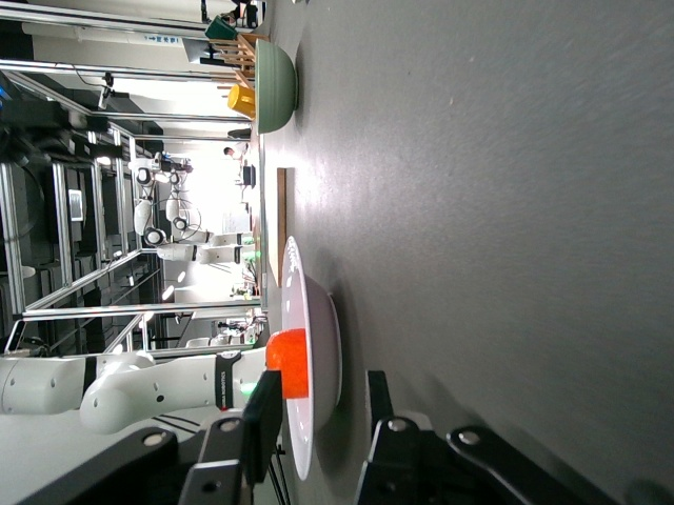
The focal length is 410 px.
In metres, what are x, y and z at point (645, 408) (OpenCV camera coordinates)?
(0.062, 0.032, 0.082)

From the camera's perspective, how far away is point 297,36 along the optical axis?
578 mm

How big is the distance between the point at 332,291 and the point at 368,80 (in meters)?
0.19

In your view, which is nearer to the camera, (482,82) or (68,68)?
(482,82)

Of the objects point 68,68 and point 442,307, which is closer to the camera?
point 442,307

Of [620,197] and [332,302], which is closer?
[620,197]

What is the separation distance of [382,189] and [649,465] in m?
0.18

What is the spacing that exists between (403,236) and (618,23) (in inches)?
5.12

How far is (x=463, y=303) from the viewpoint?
0.15m

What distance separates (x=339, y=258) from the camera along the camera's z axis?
0.34m

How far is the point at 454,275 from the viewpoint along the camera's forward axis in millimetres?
157

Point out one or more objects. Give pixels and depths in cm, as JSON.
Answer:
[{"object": "orange", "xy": [288, 363], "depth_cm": 36.3}]

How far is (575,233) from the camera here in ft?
0.33

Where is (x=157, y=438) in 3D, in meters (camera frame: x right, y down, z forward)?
(-0.051, 0.051, 0.112)

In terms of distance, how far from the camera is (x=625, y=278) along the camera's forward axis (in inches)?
3.41

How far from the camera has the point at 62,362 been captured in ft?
2.65

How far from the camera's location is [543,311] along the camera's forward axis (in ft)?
0.36

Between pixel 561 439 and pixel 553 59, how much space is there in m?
0.10
